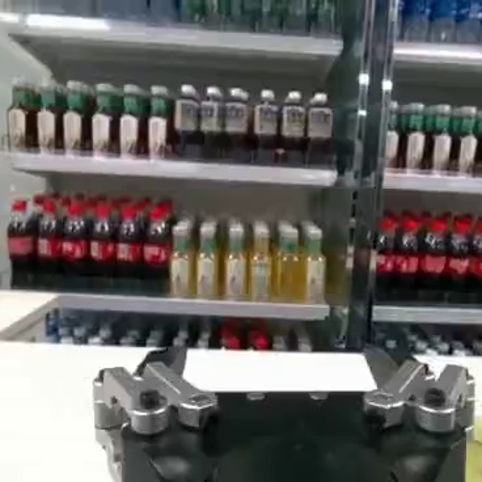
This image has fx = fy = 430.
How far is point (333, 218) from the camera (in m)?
1.171
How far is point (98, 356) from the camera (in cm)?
59.8
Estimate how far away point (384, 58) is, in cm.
102.3
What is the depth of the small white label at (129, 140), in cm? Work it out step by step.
True size: about 10.5 cm
Endpoints: (129, 115), (129, 156)
Size in pixels = 156 - 115 = 41 px
Distance = focal length * true size / size in pixels = 430 * 10.5 / 41 = 110.1 cm
